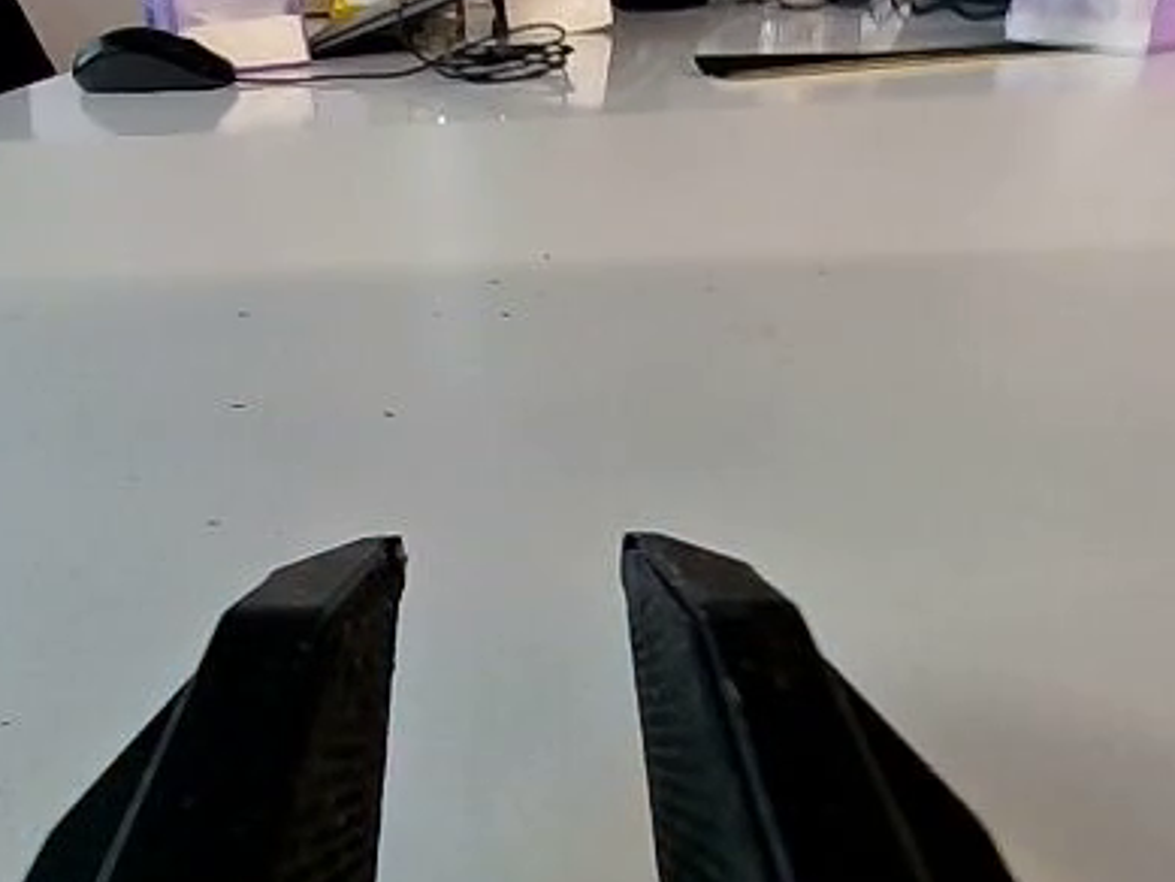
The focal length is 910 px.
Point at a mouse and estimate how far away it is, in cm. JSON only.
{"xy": [146, 64], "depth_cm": 63.1}
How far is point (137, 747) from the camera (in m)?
0.068
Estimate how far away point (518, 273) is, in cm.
28.1
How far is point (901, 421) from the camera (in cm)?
19.8
